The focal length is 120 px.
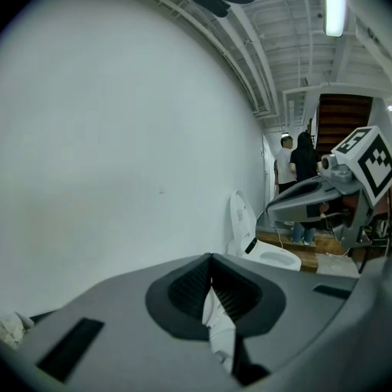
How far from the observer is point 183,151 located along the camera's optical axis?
24.61 inches

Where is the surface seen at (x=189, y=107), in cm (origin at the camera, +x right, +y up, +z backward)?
(-4.8, 57.3, -64.4)

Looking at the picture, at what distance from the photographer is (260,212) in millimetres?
2313

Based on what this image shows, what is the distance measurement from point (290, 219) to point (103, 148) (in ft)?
1.761

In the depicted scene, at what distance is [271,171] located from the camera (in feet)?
10.484

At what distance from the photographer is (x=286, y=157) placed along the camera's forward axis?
1653 millimetres

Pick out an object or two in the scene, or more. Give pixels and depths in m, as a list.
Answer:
- distance (294, 165): 1.276 m

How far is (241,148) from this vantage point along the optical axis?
132.6 cm

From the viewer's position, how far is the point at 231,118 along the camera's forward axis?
1120 millimetres

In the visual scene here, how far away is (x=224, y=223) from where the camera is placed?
99.4 cm

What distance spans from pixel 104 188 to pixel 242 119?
1.776 meters

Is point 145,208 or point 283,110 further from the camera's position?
point 283,110

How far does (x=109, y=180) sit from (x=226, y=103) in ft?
4.320

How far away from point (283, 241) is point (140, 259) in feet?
6.145

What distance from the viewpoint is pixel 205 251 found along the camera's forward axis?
2.545 feet

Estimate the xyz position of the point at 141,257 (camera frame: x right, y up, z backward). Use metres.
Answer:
(-0.238, -0.262, -0.443)

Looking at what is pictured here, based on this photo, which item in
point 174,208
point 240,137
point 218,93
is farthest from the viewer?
point 240,137

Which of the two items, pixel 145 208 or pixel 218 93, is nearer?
pixel 145 208
